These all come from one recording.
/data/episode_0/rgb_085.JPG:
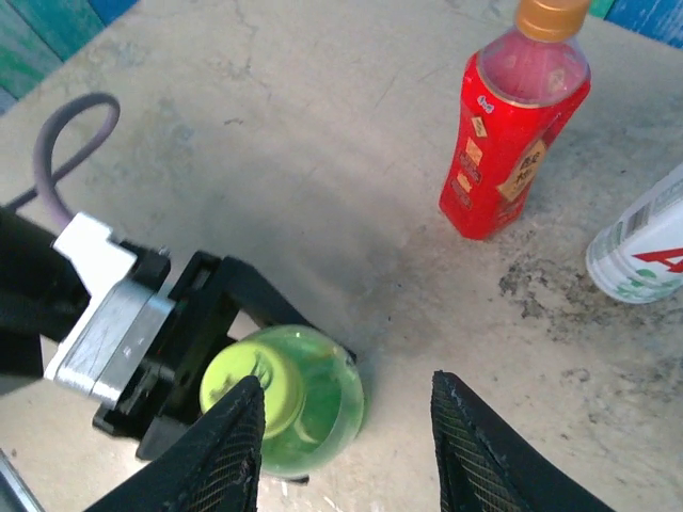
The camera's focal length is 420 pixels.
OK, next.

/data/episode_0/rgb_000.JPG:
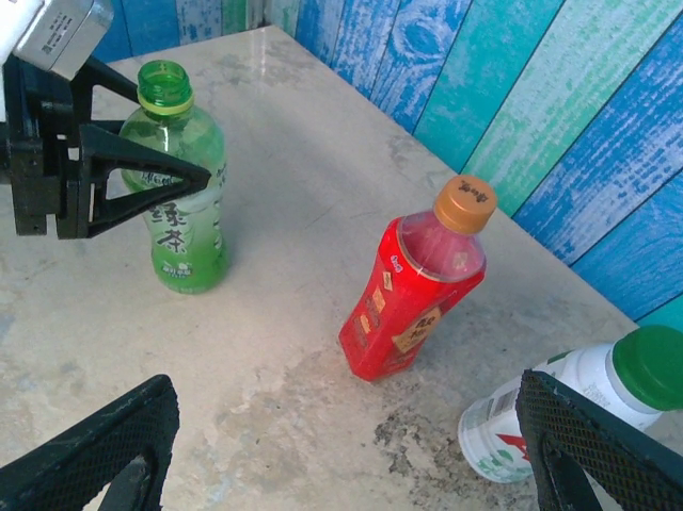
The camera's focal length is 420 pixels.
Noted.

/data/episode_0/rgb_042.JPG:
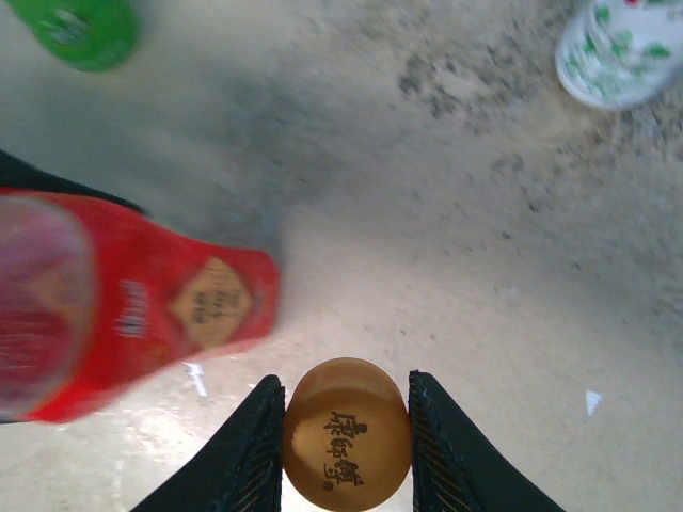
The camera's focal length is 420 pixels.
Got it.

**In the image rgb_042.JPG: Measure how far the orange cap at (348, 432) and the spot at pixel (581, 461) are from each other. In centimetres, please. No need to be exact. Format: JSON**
{"answer_cm": 22}

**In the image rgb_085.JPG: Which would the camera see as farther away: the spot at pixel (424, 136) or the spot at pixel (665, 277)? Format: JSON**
{"answer": "spot at pixel (424, 136)"}

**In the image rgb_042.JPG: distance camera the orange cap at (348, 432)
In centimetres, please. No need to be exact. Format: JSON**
{"answer_cm": 9}

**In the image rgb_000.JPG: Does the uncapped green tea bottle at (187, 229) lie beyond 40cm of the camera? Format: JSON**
{"answer": false}

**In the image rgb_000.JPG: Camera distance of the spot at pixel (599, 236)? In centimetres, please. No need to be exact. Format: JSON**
{"answer_cm": 49}

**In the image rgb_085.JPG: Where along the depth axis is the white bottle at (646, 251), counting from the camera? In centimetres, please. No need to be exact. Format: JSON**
{"answer_cm": 28}

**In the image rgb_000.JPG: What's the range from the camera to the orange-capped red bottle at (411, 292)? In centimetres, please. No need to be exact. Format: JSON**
{"answer_cm": 26}

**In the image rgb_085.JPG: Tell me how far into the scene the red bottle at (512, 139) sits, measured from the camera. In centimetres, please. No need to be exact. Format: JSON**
{"answer_cm": 24}

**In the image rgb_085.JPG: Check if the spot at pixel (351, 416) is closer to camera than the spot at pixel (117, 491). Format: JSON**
{"answer": false}

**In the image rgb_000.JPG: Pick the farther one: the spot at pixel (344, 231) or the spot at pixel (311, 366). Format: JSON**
{"answer": "spot at pixel (344, 231)"}

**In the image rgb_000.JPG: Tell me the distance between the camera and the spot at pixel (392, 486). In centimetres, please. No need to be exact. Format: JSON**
{"answer_cm": 33}

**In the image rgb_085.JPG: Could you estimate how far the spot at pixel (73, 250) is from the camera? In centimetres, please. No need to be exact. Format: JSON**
{"answer_cm": 16}

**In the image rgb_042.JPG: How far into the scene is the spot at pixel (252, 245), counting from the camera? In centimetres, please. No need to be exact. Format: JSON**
{"answer_cm": 28}

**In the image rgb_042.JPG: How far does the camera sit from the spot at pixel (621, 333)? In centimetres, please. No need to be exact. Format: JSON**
{"answer_cm": 25}

